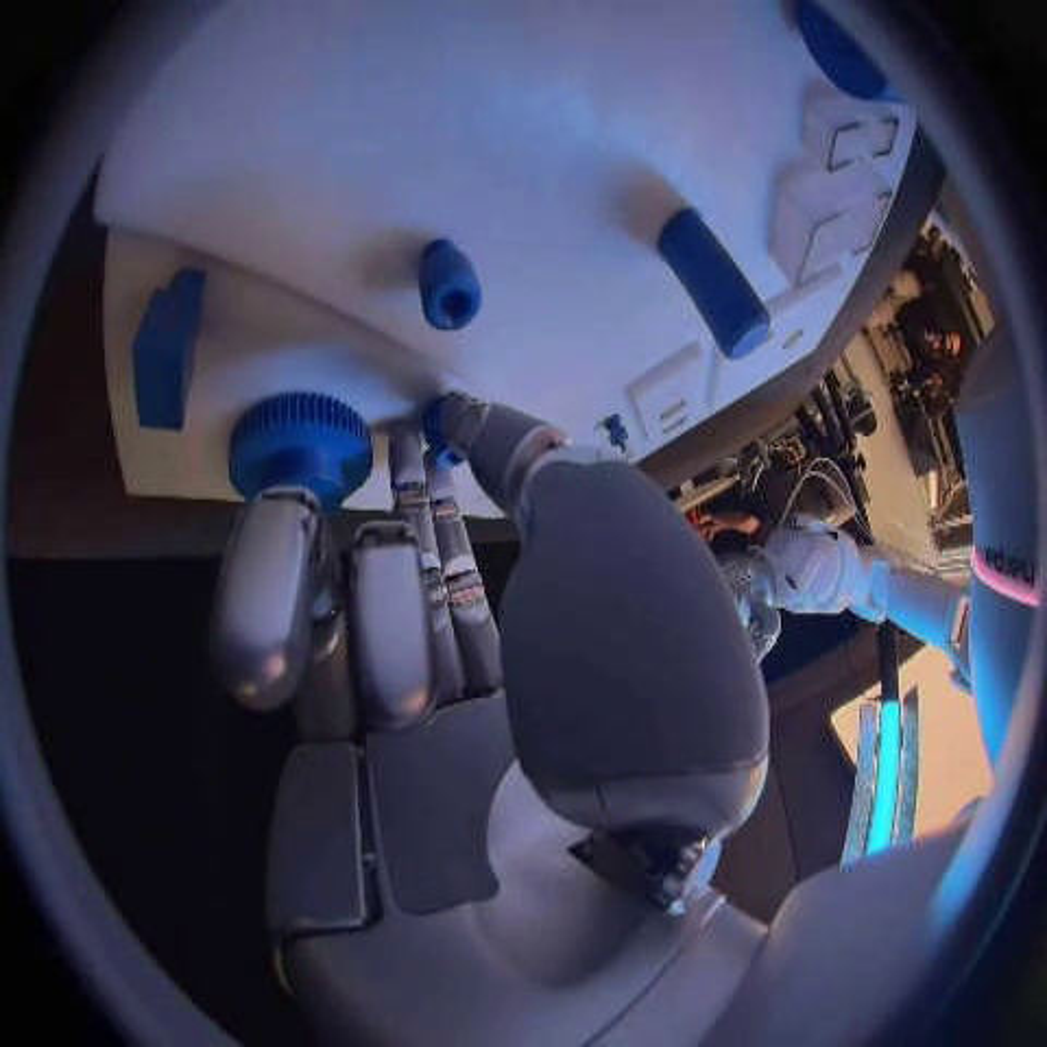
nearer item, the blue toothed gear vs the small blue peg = small blue peg
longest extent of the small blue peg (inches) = 0.7
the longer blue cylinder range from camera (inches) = 2.3
